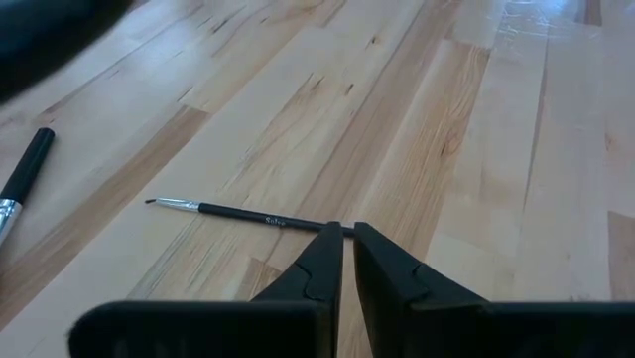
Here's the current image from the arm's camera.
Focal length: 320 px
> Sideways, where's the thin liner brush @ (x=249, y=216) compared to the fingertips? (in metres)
0.05 metres left
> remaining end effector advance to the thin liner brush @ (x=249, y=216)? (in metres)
roughly 0.07 metres
